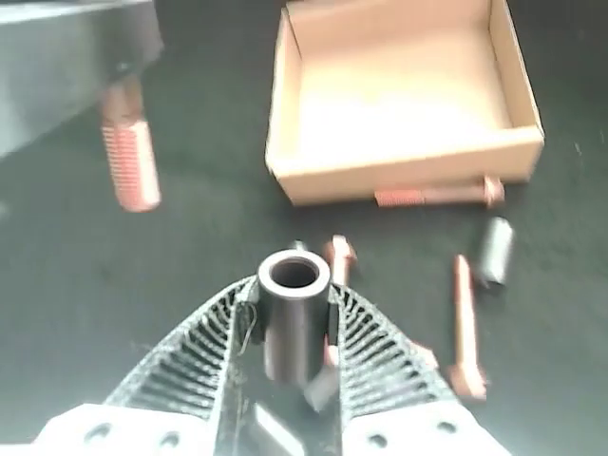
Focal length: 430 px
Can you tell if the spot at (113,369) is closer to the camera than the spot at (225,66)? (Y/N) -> Y
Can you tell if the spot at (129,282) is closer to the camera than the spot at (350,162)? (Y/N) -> N
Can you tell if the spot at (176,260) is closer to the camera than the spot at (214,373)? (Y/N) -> N
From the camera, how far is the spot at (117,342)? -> The depth is 28.6 cm.
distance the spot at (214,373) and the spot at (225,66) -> Just about 33.4 cm.
